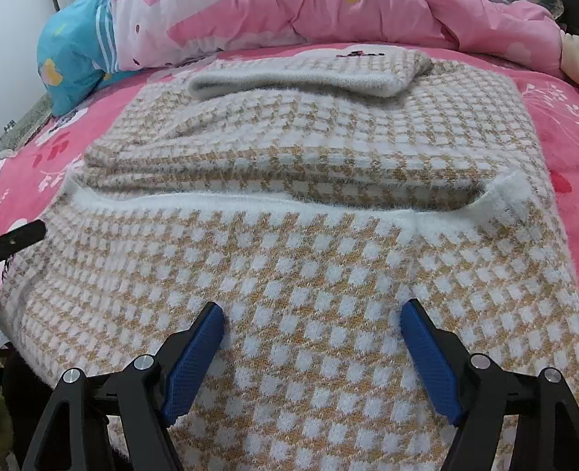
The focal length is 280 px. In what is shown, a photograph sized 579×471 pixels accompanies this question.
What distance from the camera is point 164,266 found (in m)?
0.138

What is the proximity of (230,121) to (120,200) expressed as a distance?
0.107 meters

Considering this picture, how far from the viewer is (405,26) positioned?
0.342 meters

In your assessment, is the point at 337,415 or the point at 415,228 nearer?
the point at 337,415

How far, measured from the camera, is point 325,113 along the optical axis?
17.2 cm

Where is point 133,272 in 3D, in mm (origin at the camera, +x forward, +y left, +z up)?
(145, 92, -21)

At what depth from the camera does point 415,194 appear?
0.135 metres

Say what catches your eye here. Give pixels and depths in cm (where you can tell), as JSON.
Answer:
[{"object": "blue pillow", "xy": [73, 53]}, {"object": "fuzzy tan-and-white checked sweater", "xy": [314, 253], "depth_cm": 12.7}]

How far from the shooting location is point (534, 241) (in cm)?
10.0

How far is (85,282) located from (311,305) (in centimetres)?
15.6

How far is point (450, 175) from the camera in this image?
0.123 meters

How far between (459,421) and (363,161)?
12.2 cm

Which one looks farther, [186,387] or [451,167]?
[451,167]

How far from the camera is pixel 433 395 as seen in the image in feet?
0.218

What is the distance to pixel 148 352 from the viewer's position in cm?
11.4

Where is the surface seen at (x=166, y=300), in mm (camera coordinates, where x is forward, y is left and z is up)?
(128, 62, -32)

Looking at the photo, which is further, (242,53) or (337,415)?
(242,53)

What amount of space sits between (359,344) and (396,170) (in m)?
0.086
